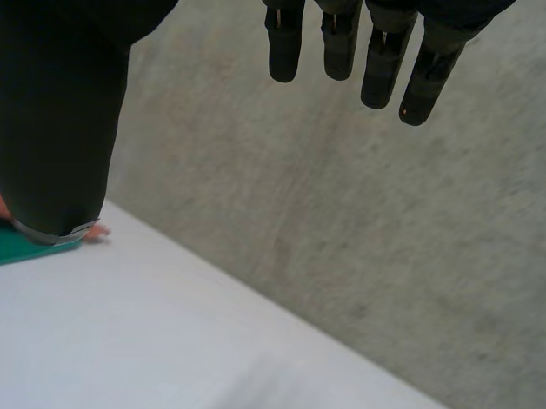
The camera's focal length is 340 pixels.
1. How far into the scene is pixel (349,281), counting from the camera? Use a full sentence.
The depth of pixel (349,281) is 637 millimetres.
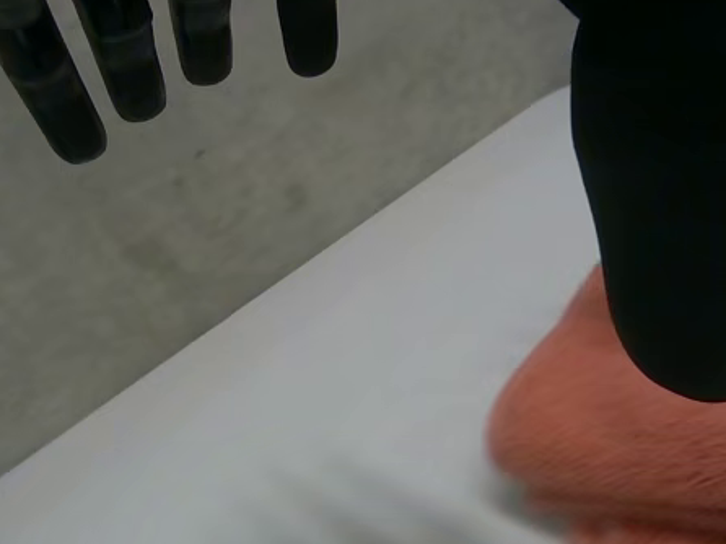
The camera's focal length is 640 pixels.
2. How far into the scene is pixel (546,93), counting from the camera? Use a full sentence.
The depth of pixel (546,93) is 941 millimetres.
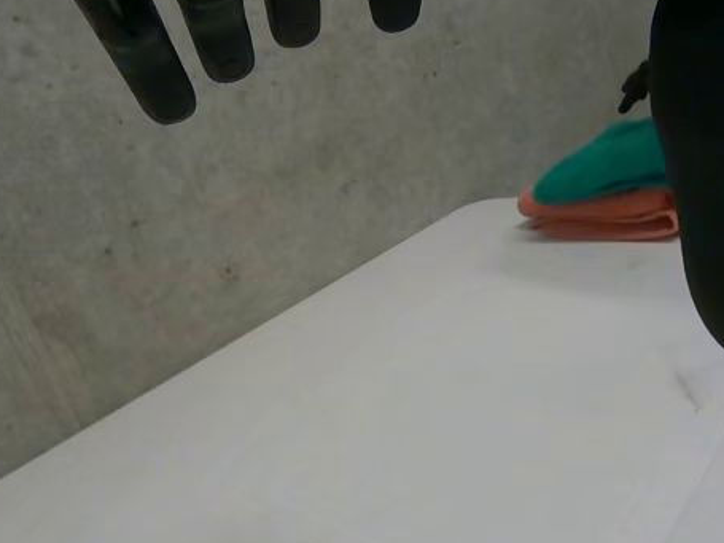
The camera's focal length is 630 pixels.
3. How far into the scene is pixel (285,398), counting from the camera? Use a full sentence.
The depth of pixel (285,398) is 554 millimetres.
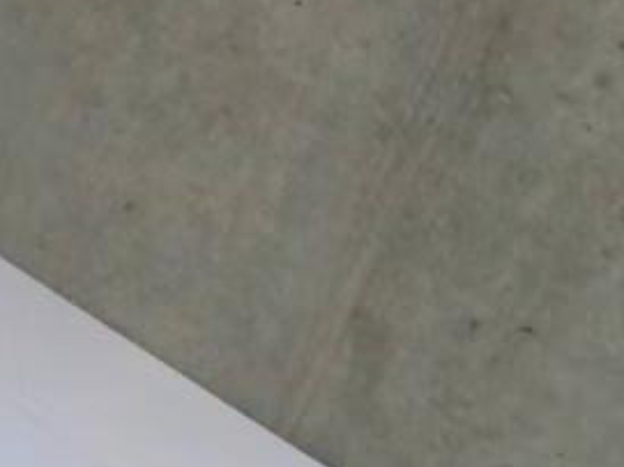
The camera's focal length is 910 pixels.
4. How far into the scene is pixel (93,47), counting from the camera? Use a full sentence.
The depth of pixel (93,47) is 801 millimetres.
